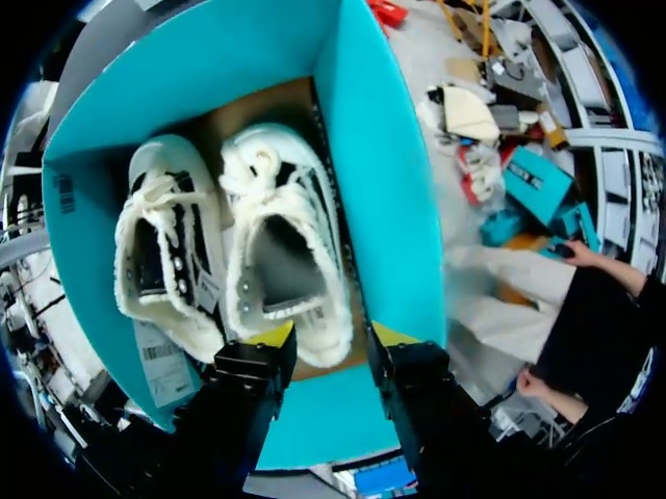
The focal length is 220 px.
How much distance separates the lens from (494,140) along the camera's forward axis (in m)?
0.805

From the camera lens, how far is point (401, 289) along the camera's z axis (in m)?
0.156

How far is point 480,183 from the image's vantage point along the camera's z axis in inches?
36.79

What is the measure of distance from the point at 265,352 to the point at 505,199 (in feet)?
4.441

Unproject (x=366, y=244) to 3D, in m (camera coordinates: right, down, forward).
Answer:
(0.029, -0.002, 0.193)

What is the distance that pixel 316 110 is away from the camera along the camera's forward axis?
0.663 ft

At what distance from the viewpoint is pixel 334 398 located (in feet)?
0.815

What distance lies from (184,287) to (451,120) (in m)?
1.166

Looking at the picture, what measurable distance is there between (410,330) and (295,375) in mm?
217

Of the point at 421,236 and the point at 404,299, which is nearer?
the point at 421,236

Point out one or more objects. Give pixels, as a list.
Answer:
- shoe (282, 251)

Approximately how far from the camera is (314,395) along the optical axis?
0.853 feet

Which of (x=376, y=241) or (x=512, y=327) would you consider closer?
(x=376, y=241)

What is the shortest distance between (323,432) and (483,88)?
1.448 metres

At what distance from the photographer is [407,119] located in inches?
3.51

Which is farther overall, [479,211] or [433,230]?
[479,211]

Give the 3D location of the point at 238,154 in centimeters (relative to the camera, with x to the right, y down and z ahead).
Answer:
(-7.7, -7.5, 15.6)

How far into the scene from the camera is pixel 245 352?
7.9 centimetres
